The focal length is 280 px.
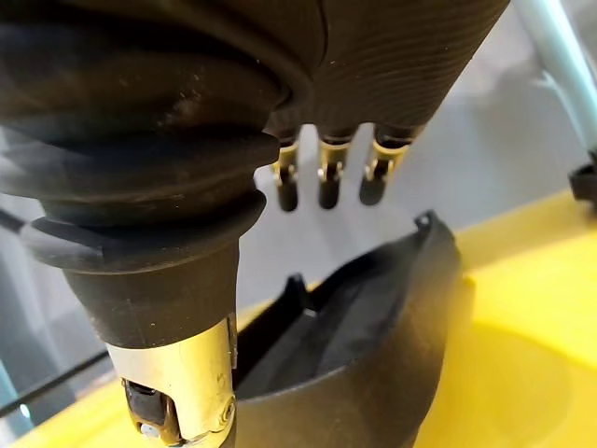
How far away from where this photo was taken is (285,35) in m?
0.06

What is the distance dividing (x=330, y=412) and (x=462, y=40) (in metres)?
0.14

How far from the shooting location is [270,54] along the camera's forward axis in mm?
62

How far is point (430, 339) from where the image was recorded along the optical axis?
0.16m

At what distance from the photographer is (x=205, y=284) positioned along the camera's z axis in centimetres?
6.9

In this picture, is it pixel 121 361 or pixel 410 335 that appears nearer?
pixel 121 361

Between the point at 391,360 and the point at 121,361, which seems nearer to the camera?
the point at 121,361

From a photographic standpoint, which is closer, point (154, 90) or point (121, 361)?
point (154, 90)

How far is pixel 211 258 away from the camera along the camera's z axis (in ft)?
0.22

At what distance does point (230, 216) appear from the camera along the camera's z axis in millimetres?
66

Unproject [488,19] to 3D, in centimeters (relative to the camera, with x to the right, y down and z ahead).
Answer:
(5.2, -5.7, 7.2)

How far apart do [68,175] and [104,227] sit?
0.53 inches

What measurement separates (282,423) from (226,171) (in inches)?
4.46

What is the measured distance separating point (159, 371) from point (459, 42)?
0.404ft

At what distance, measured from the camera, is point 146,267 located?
0.06 m

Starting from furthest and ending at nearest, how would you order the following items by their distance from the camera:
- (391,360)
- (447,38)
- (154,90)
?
1. (391,360)
2. (447,38)
3. (154,90)

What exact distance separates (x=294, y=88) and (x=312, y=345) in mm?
232

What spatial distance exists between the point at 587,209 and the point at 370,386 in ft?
0.87

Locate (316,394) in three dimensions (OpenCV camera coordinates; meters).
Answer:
(0.011, 0.066, 0.117)

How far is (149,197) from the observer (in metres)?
0.06

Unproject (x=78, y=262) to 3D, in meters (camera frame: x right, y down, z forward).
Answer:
(-0.046, 0.006, 0.061)

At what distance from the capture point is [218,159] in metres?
0.06

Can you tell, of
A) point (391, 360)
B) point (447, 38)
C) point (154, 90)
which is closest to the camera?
point (154, 90)
